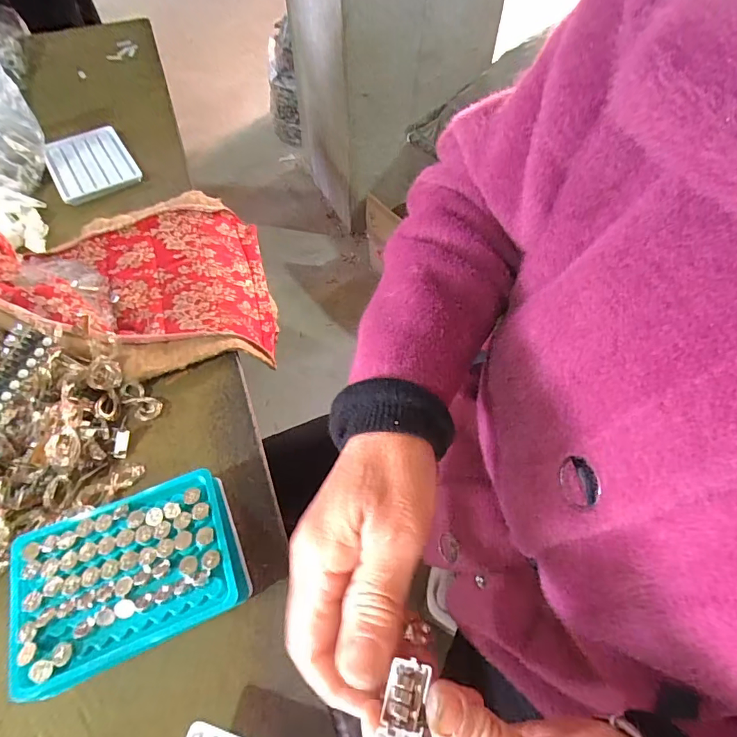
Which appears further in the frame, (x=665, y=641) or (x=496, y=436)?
(x=496, y=436)

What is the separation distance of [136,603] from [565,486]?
0.27m

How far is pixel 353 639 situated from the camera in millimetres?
190

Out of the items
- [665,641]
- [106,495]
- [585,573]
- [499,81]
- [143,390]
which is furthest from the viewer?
[499,81]

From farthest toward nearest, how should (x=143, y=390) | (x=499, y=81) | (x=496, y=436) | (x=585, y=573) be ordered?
1. (x=499, y=81)
2. (x=143, y=390)
3. (x=496, y=436)
4. (x=585, y=573)

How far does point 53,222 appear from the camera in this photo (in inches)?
21.03

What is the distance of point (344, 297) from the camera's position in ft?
4.52

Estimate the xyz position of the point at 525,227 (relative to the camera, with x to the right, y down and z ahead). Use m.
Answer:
(0.100, -0.090, 0.284)

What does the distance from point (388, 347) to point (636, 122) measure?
0.15 m

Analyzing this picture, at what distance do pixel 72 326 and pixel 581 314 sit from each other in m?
0.41

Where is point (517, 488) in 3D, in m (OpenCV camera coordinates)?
(0.095, 0.076, 0.287)

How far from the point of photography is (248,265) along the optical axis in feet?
1.70

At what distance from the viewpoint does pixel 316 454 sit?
2.087 feet

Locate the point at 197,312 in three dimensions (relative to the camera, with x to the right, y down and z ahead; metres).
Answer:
(-0.170, -0.056, 0.450)

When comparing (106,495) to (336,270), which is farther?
(336,270)

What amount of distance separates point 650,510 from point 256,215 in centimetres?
166.3

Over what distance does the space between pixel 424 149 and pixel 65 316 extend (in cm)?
120.9

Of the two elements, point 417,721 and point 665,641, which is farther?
point 665,641

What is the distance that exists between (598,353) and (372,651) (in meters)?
0.17

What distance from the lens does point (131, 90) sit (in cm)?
70.4

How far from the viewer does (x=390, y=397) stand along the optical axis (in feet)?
0.77

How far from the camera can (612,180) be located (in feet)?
0.71

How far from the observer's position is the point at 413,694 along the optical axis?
0.653ft
